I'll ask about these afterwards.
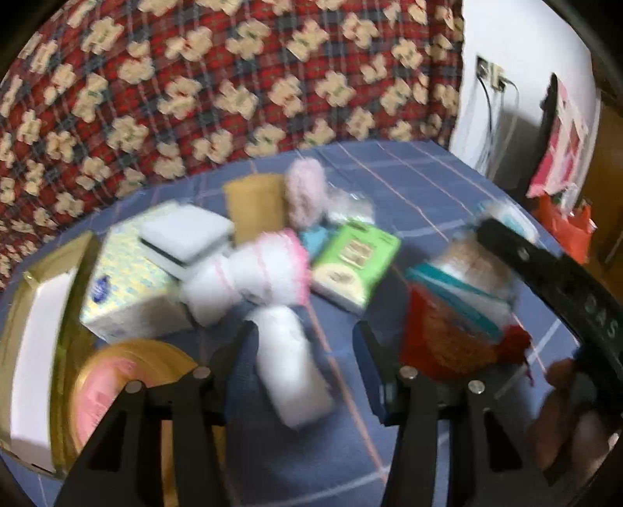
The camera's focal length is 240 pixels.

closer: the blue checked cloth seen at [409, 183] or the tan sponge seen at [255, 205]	the tan sponge
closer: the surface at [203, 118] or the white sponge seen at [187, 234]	the white sponge seen at [187, 234]
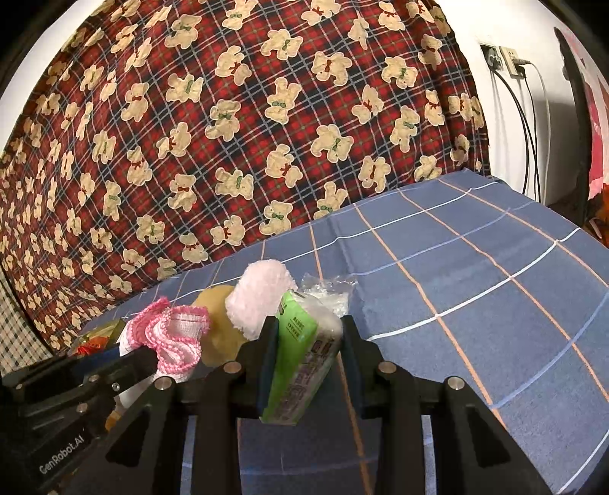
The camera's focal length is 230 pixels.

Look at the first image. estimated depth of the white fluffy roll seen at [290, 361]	13 centimeters
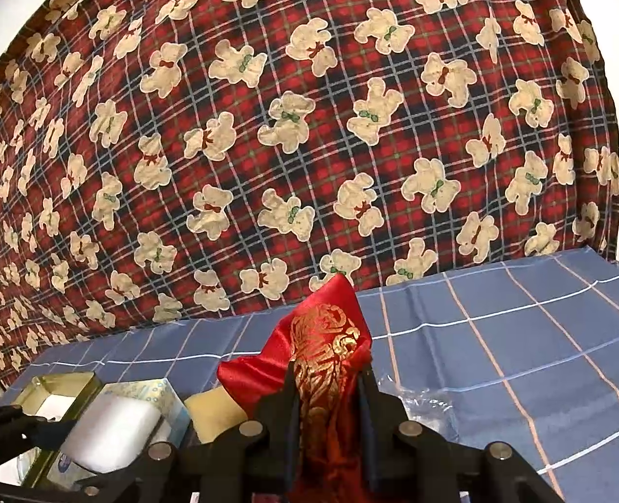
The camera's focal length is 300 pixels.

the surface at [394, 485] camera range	6 centimeters
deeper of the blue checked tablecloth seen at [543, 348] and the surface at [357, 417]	the blue checked tablecloth seen at [543, 348]
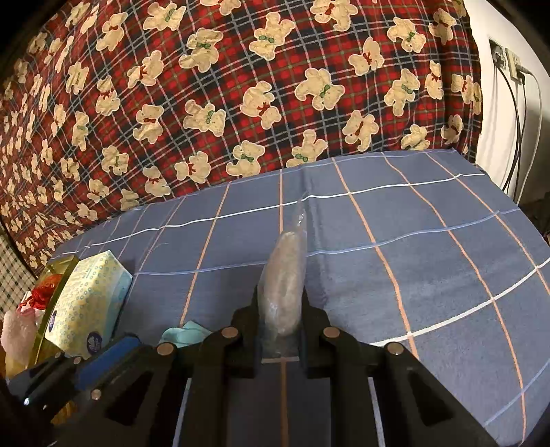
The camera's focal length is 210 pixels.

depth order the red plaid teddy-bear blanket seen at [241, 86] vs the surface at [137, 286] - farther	the red plaid teddy-bear blanket seen at [241, 86]
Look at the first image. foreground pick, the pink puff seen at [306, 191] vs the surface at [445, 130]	the pink puff seen at [306, 191]
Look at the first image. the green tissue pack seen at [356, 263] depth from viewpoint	18 centimeters
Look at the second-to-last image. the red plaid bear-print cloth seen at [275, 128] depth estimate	33 centimeters
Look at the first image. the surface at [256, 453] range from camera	11 centimeters
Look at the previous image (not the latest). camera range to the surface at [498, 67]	27 centimeters
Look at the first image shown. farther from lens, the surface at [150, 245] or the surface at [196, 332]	the surface at [196, 332]
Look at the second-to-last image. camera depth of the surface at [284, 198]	37 centimeters
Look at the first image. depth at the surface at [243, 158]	41 centimeters
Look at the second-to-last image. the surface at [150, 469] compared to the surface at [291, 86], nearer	the surface at [150, 469]
